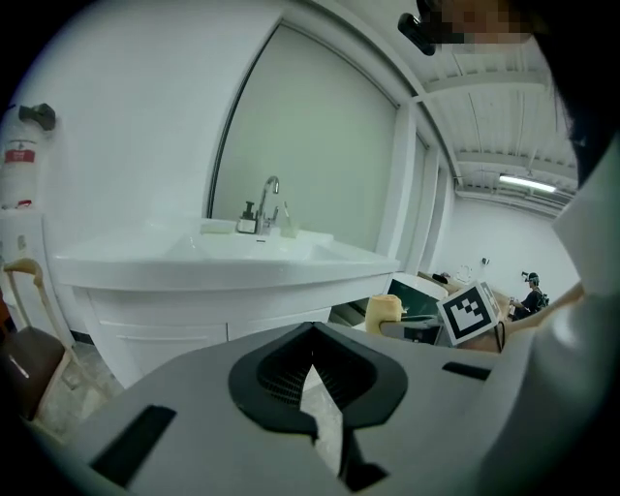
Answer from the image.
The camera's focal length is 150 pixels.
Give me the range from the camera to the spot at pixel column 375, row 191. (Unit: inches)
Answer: about 54.2 in
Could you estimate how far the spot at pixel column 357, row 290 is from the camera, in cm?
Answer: about 48.2 cm
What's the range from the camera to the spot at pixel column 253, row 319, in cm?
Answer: about 30.1 cm
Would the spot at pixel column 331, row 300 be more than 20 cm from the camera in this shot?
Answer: yes
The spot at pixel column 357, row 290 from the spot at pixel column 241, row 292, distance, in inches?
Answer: about 14.7 in
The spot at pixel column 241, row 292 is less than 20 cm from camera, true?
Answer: no
